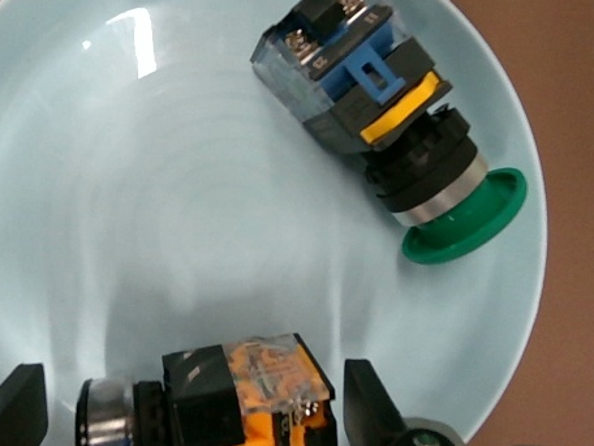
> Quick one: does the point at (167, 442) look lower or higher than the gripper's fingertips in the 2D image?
lower
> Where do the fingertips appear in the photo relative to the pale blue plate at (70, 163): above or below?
below
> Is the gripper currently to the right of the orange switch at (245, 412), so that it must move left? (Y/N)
N
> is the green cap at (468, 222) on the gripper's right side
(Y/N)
Y
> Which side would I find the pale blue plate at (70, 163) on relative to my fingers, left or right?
left
